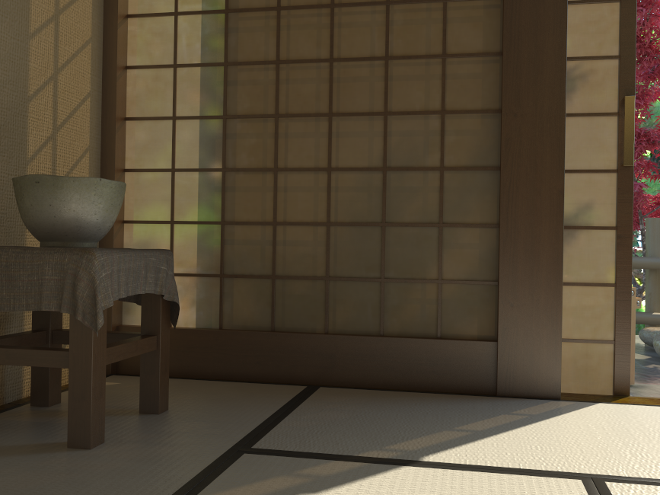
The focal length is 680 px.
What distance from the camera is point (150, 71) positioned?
3284 millimetres

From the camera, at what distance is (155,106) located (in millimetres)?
3275

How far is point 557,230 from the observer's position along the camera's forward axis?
279 centimetres

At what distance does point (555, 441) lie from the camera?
2.15 metres

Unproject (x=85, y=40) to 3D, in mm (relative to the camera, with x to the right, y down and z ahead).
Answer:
(-1110, -939, 3095)

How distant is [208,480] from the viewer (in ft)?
5.74

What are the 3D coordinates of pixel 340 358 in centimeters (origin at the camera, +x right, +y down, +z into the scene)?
(5, 50, 303)

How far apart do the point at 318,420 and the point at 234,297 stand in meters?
0.98

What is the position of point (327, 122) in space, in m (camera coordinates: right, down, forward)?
(-0.01, -0.57, 3.10)

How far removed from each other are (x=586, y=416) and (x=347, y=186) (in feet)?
4.56

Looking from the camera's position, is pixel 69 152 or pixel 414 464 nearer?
pixel 414 464

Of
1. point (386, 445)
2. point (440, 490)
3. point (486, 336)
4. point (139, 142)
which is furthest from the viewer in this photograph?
point (139, 142)

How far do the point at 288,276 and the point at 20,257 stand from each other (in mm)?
1321

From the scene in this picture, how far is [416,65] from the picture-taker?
9.89ft

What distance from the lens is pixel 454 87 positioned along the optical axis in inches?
117

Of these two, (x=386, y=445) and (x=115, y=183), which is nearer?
(x=386, y=445)

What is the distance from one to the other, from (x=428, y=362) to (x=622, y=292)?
898mm

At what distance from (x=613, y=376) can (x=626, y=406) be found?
11.1 inches

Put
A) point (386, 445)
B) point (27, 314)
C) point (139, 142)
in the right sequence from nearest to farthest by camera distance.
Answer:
point (386, 445), point (27, 314), point (139, 142)

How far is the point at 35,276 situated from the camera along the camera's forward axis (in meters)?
2.02

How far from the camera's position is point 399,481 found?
5.75 ft

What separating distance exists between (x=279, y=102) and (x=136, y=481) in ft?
6.30
